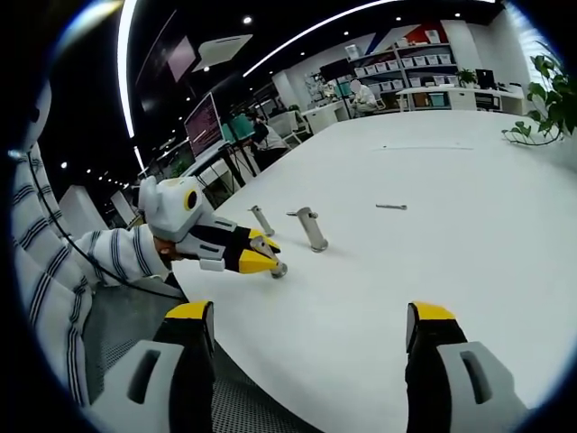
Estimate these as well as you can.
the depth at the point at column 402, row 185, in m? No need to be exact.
around 0.31 m
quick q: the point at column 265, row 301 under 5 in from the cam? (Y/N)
N
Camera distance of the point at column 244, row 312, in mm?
around 230 mm
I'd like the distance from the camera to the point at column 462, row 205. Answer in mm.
around 210 mm
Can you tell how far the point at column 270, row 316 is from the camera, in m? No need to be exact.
around 0.21 m
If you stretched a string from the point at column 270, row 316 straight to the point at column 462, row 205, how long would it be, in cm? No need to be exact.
around 32 cm
